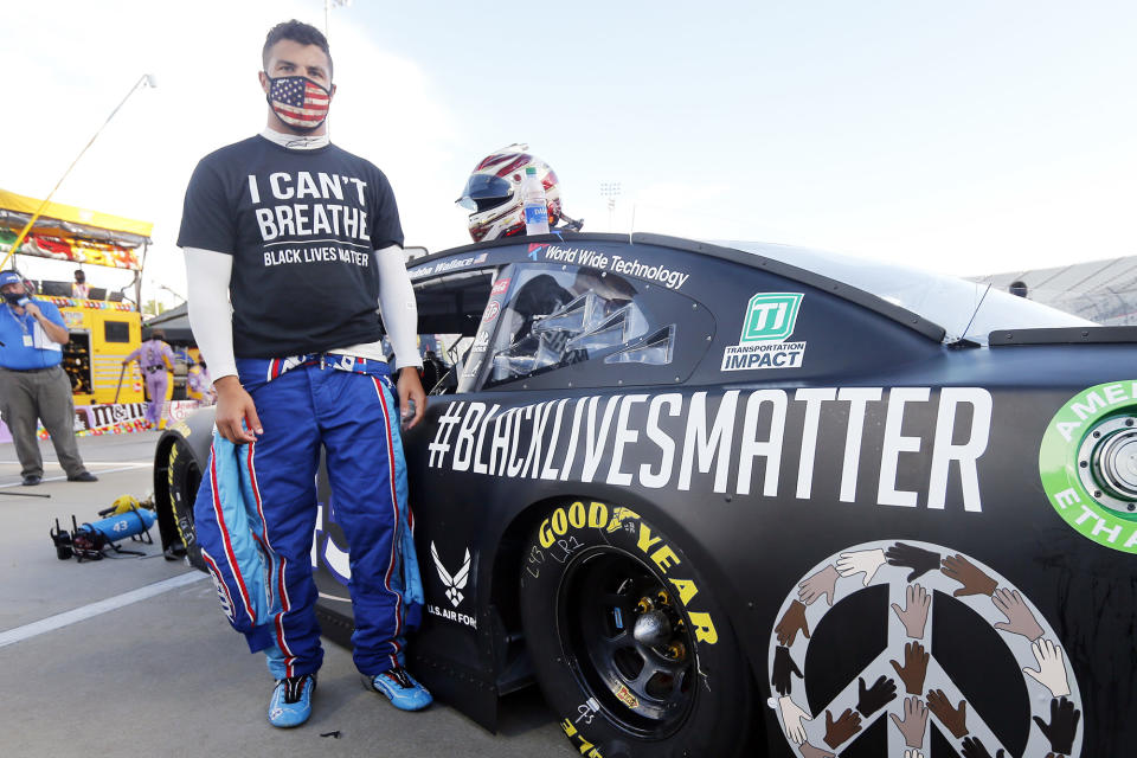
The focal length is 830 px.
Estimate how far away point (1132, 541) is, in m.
1.19
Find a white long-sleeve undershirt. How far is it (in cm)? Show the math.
Position in the image: (220, 309)
Opposite edges: (190, 288), (417, 307)
Apparent span = sqrt((417 - 190)^2 + (307 - 288)^2) = 228 px
Real span: about 56.3 cm
Distance from the camera = focal length * real span / apparent span = 830 * 56.3 / 228 = 205.0 cm
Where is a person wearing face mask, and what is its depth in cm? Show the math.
Position in the image: (306, 380)
Opposite edges: (282, 25), (306, 717)
Apparent span = sqrt((306 - 282)^2 + (717 - 25)^2) = 692 px
Real span: about 177.2 cm
Distance from the camera = focal length * real span / apparent span = 830 * 177.2 / 692 = 212.5 cm
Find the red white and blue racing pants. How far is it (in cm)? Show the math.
Position in the image: (286, 511)
Opposite edges: (309, 357), (314, 669)
Apparent span = sqrt((314 - 309)^2 + (669 - 357)^2) = 312 px
Real span: about 80.1 cm
Distance from the camera = focal length * real span / apparent span = 830 * 80.1 / 312 = 213.1 cm
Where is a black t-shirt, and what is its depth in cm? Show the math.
Position in the image: (294, 243)
Opposite edges: (242, 141), (348, 345)
Apparent span = sqrt((348 - 242)^2 + (345 - 141)^2) = 230 px
Real span: about 58.6 cm
Distance from the camera = focal length * real span / apparent span = 830 * 58.6 / 230 = 211.5 cm
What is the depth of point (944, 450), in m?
1.33
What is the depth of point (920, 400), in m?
1.37
